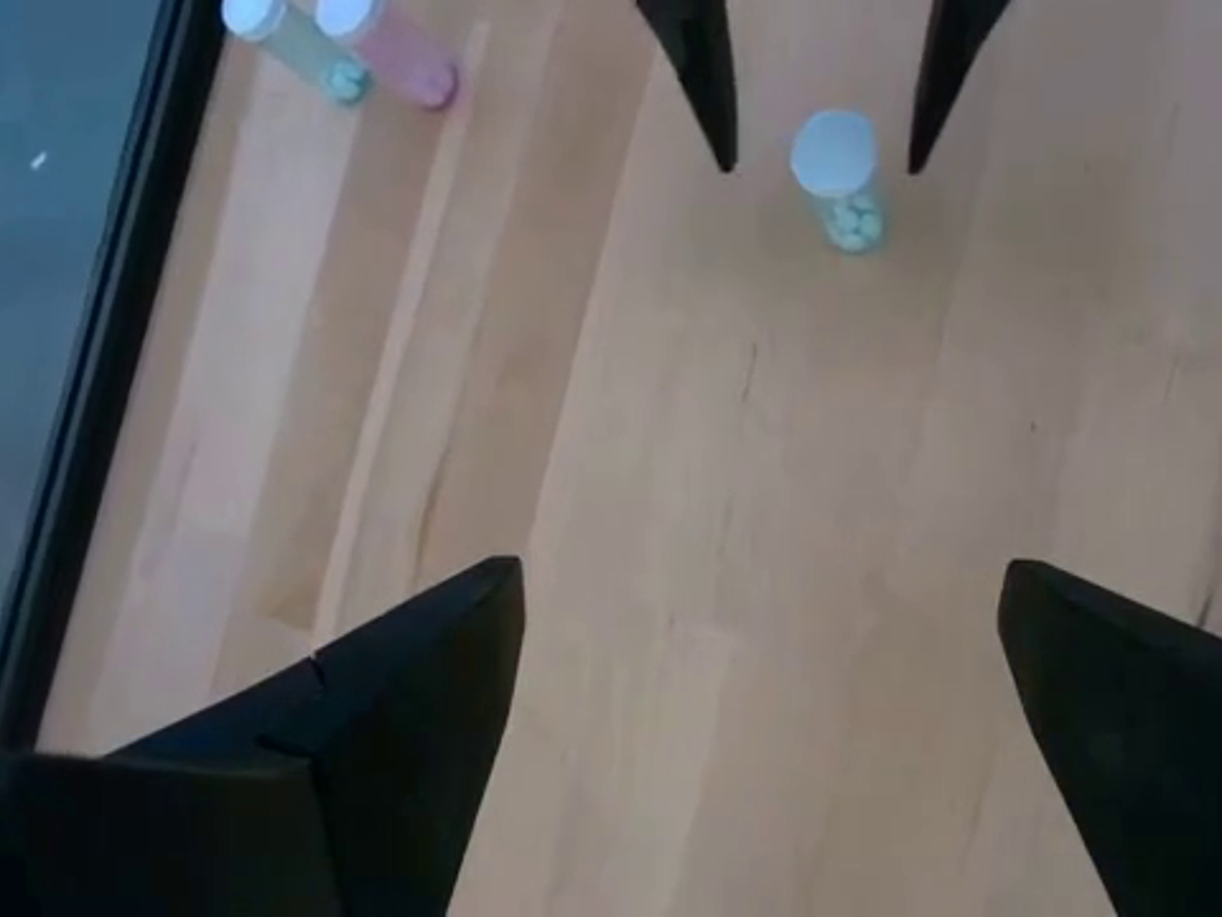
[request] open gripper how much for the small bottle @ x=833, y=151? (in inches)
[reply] approximately 0.8 inches
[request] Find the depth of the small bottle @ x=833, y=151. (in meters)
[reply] approximately 0.254 meters
